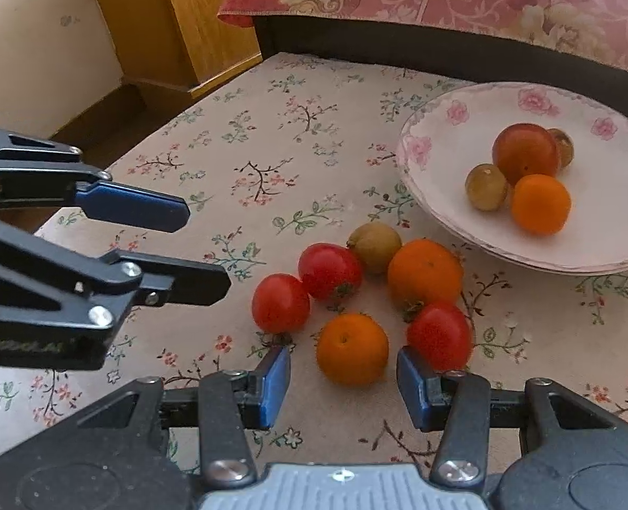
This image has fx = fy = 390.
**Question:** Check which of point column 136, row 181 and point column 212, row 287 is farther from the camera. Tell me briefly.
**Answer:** Point column 136, row 181 is farther.

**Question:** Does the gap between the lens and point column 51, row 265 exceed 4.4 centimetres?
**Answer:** Yep

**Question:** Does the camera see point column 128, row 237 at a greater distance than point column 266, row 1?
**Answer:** Nope

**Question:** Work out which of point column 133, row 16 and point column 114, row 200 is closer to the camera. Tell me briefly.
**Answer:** Point column 114, row 200 is the nearer one.

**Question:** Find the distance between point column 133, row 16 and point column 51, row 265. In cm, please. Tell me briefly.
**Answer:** That's roughly 94.7 centimetres.

